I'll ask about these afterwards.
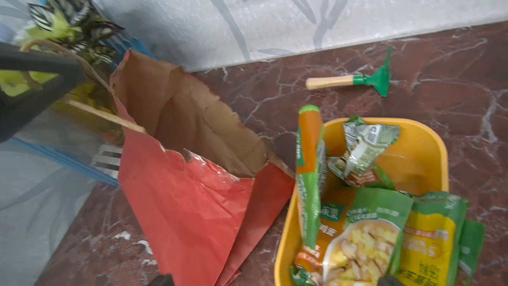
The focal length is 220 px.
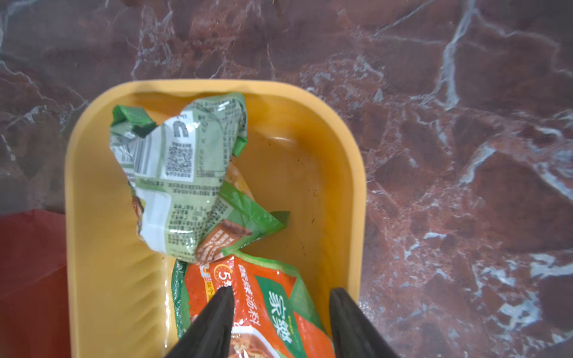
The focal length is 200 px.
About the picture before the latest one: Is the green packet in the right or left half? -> right
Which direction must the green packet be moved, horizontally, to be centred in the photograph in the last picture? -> right
